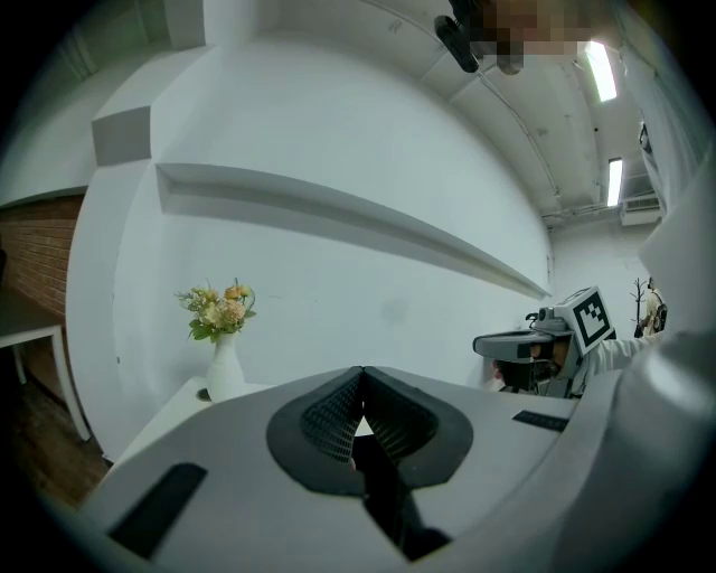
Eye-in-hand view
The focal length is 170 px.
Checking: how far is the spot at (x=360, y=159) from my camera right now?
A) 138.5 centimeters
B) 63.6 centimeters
B)
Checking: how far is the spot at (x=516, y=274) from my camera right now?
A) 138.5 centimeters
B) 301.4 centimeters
A)
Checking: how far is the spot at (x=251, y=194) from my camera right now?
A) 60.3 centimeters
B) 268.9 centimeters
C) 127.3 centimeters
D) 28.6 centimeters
A)
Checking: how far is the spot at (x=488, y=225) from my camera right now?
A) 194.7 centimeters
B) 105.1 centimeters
B)
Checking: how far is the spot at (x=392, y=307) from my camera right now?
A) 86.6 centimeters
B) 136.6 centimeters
A)
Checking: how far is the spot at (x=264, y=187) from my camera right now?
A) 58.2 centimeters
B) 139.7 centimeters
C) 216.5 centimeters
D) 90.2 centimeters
A)
